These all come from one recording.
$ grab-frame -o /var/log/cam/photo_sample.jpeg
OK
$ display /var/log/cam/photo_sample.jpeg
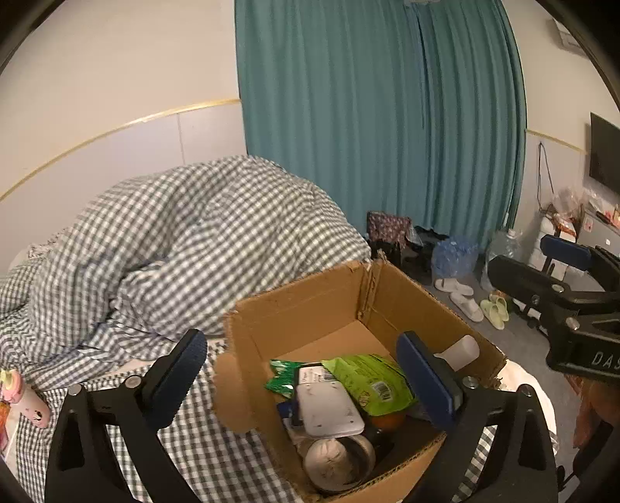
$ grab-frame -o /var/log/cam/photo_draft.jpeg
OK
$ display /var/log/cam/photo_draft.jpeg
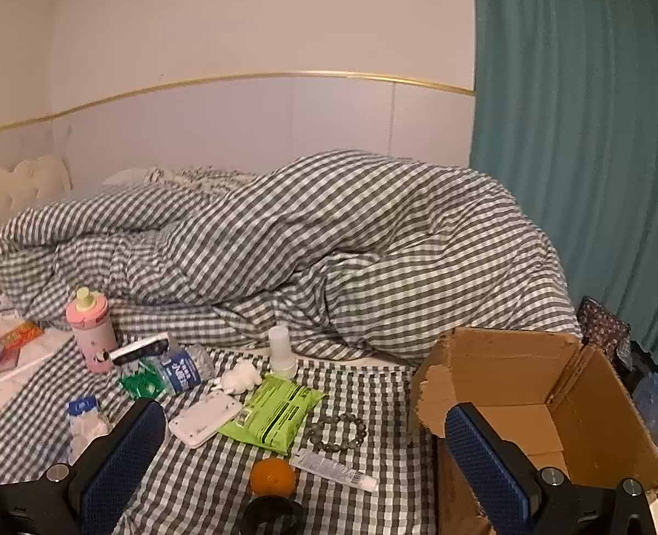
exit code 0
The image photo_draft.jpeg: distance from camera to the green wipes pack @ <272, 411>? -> Depth: 43.7 centimeters.
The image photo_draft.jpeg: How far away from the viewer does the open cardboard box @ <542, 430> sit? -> The camera is 41.3 centimeters from the open cardboard box @ <542, 430>.
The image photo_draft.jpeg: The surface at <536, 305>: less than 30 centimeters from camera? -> No.
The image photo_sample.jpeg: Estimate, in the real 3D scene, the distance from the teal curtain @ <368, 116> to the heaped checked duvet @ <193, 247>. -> I'd say 161.5 centimeters.
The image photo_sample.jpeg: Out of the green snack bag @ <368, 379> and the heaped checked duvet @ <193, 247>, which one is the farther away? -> The heaped checked duvet, by depth.
